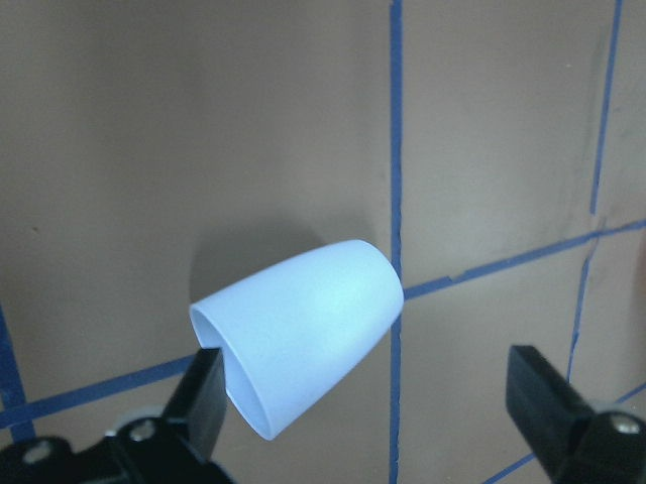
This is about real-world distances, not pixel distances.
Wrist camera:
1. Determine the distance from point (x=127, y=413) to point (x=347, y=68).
Around 239 millimeters.
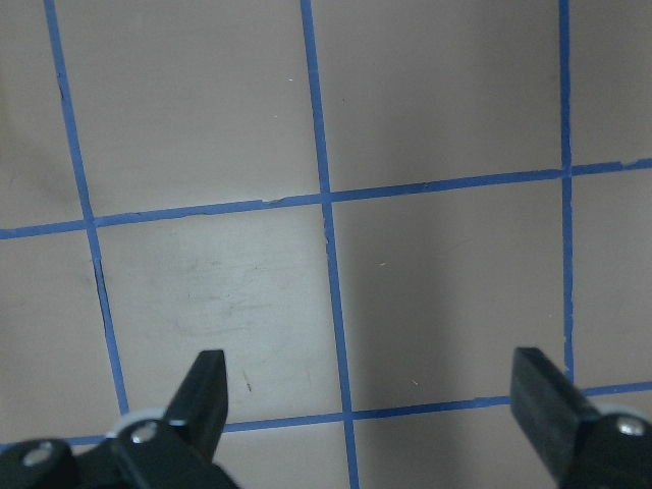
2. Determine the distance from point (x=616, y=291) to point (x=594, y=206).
Around 94 millimeters.
